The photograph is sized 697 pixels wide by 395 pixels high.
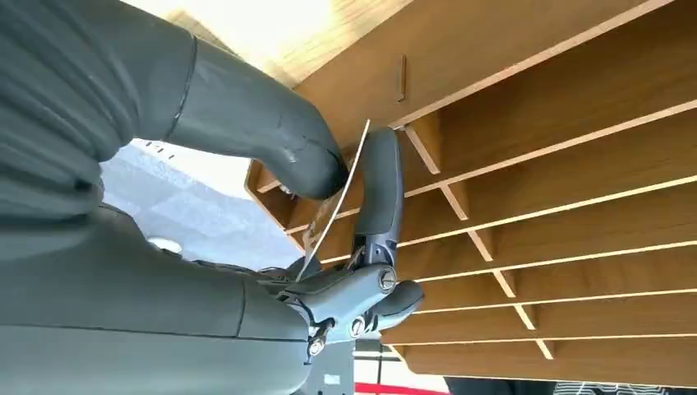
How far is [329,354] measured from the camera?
1.286m
